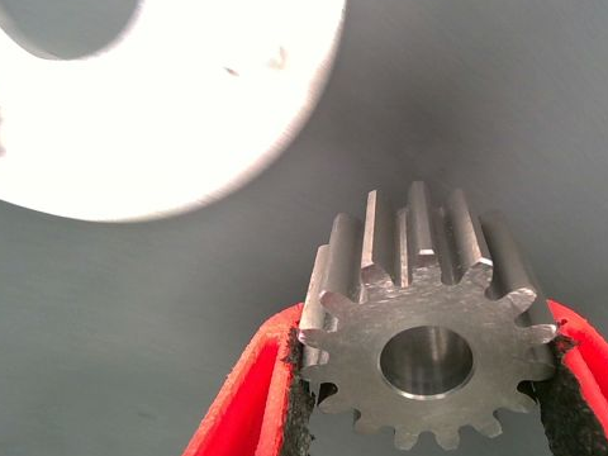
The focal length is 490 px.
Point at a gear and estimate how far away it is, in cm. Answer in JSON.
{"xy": [384, 289], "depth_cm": 7.4}
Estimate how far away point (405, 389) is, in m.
0.08
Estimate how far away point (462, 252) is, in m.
0.08
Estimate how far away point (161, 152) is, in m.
0.13
